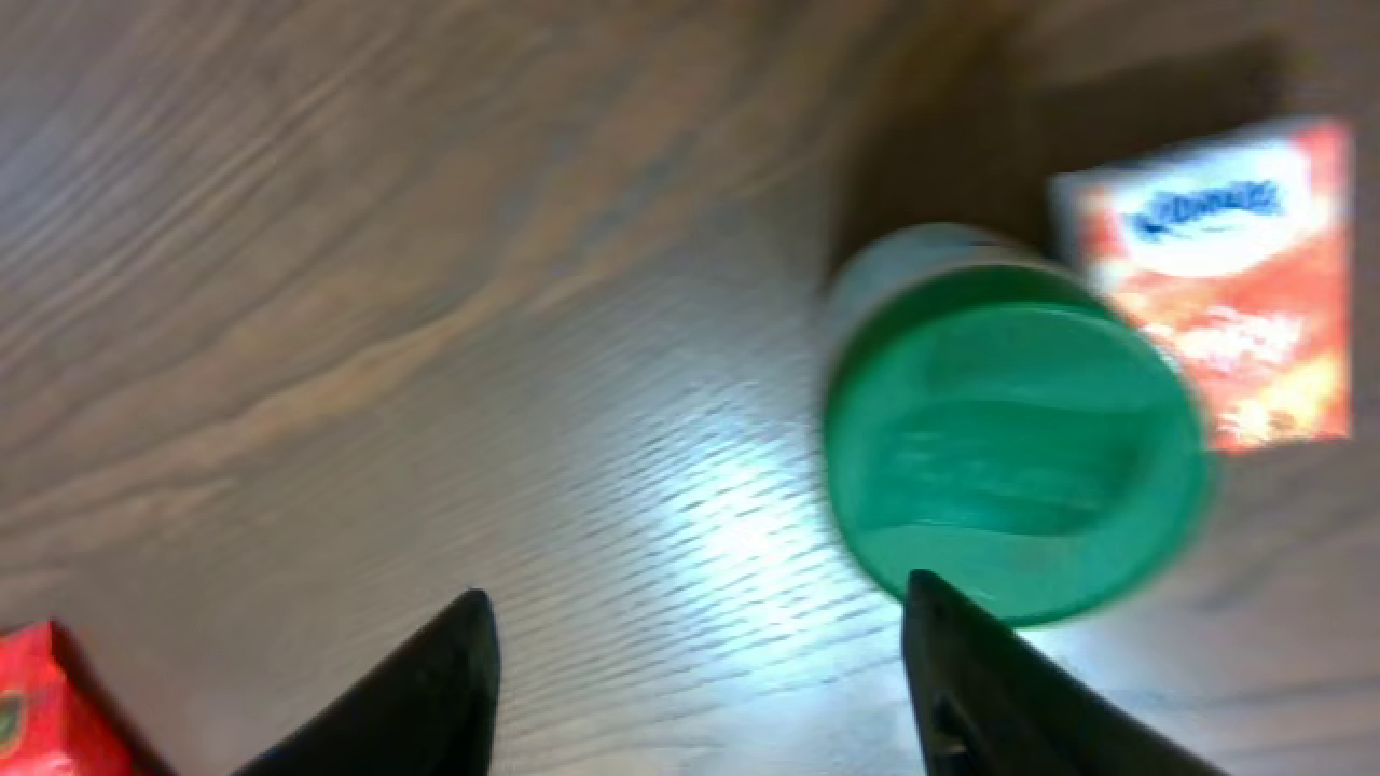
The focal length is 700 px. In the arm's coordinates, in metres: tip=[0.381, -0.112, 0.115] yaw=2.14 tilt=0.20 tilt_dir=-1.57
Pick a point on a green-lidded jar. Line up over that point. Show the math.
Green-lidded jar: at (1023, 462)
Going straight down, the gripper lands at: (755, 370)
Error right in the image ≈ 0.051 m
Error up in the image ≈ 0.015 m, ignoring height (the point only appears below the landing spot because of the viewpoint)
Image right, in the arm's axes = (cos(yaw), sin(yaw)) = (cos(2.14), sin(2.14)) = (-0.539, 0.842)
Image up, in the arm's axes = (-sin(yaw), cos(yaw)) = (-0.842, -0.539)
Move = error right × image right + error up × image up = 0.051 × (-0.539, 0.842) + 0.015 × (-0.842, -0.539) = (-0.040, 0.035) m
Goal = tip + move = (0.381, -0.112) + (-0.040, 0.035) = (0.341, -0.077) m
Distance to move = √((-0.040)² + 0.035²) = 0.053 m
Already lined up (within 0.02 m)? 0.053 ≥ 0.02, so no
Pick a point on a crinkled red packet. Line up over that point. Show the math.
Crinkled red packet: at (1204, 227)
Going straight down, the gripper lands at: (755, 370)
Error right in the image ≈ 0.103 m
Error up in the image ≈ 0.047 m
Image right, in the arm's axes = (cos(yaw), sin(yaw)) = (cos(2.14), sin(2.14)) = (-0.539, 0.842)
Image up, in the arm's axes = (-sin(yaw), cos(yaw)) = (-0.842, -0.539)
Move = error right × image right + error up × image up = 0.103 × (-0.539, 0.842) + 0.047 × (-0.842, -0.539) = (-0.095, 0.061) m
Goal = tip + move = (0.381, -0.112) + (-0.095, 0.061) = (0.286, -0.051) m
Distance to move = √((-0.095)² + 0.061²) = 0.113 m
Already lined up (within 0.02 m)? 0.113 ≥ 0.02, so no
